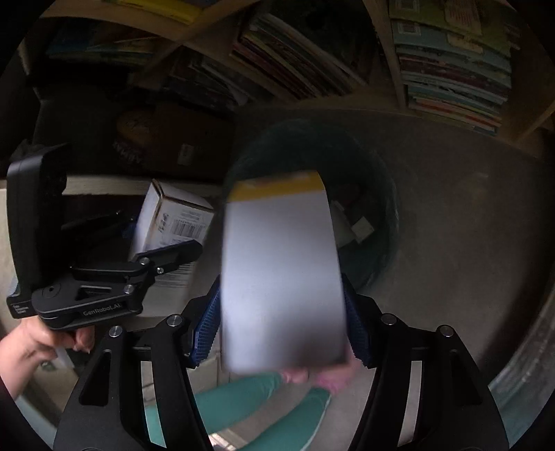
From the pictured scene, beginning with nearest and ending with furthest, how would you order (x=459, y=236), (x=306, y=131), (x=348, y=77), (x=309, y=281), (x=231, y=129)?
(x=309, y=281) → (x=306, y=131) → (x=459, y=236) → (x=348, y=77) → (x=231, y=129)

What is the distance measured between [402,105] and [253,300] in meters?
0.468

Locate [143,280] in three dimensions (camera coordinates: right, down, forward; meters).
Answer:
(-0.085, 0.034, 0.112)

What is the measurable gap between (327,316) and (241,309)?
41 mm

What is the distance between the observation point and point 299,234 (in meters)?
0.111

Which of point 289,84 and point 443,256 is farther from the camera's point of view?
point 289,84

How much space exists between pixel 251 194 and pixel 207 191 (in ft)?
1.288

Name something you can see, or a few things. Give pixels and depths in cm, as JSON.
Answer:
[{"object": "cardboard box", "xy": [167, 146], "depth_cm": 48.2}]

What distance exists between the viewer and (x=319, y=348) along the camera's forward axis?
8.3 centimetres

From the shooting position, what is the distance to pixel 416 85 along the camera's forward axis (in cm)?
26.1

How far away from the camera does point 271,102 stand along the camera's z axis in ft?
1.847

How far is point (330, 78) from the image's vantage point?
1.266 feet

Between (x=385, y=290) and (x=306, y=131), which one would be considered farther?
(x=385, y=290)

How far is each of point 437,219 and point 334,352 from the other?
1.379 feet

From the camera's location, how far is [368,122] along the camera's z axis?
0.426m

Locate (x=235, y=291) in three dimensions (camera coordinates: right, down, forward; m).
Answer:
(-0.022, 0.033, 0.103)

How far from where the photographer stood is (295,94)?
1.556ft

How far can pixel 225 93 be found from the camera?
528 millimetres
